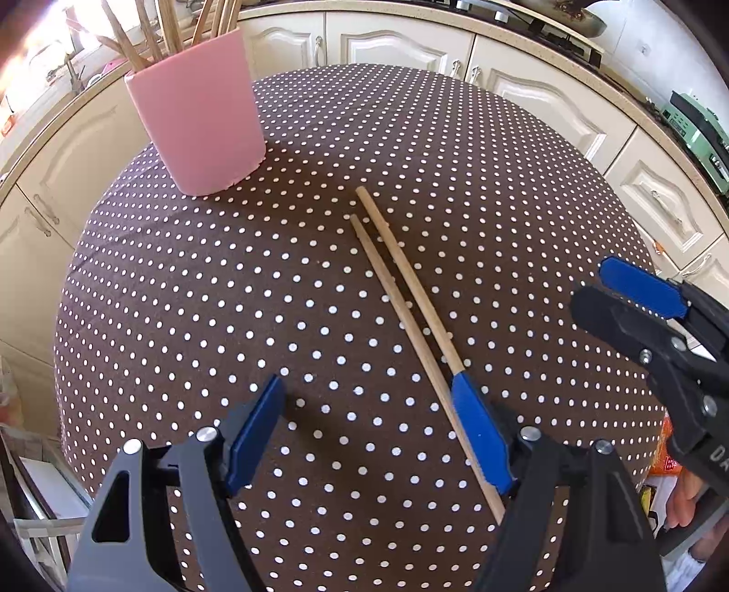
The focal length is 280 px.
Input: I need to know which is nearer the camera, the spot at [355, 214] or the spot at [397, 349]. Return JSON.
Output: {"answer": "spot at [397, 349]"}
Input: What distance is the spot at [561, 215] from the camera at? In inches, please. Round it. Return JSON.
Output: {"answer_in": 7}
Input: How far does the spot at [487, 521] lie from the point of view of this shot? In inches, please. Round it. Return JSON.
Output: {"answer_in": 4}
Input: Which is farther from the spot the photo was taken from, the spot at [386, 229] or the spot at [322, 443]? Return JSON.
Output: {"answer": "spot at [386, 229]"}
